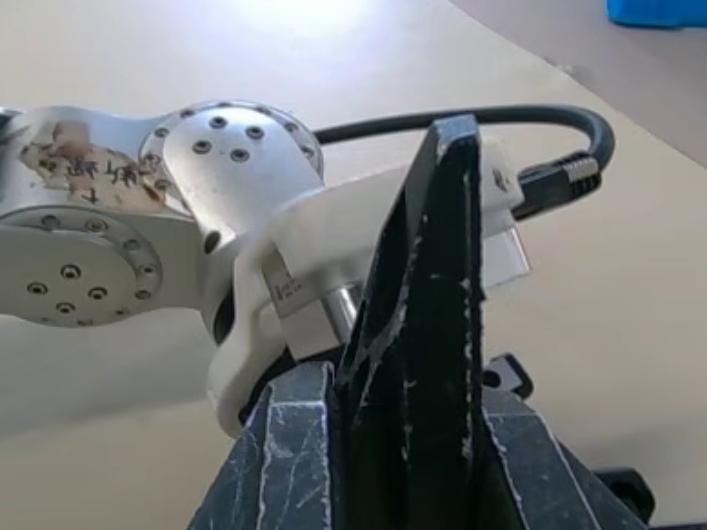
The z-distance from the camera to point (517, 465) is 0.068 m.
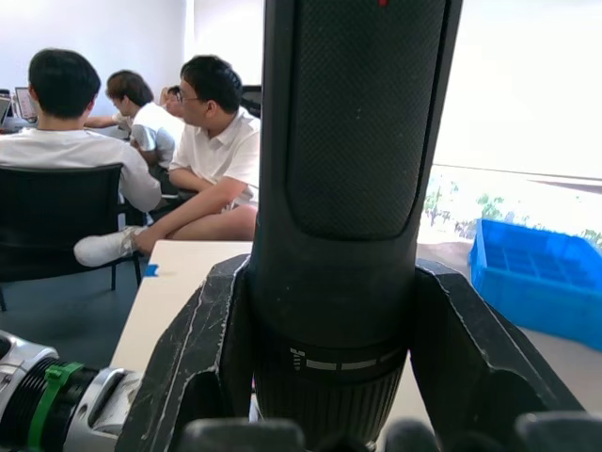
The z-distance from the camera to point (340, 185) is 0.063 m.
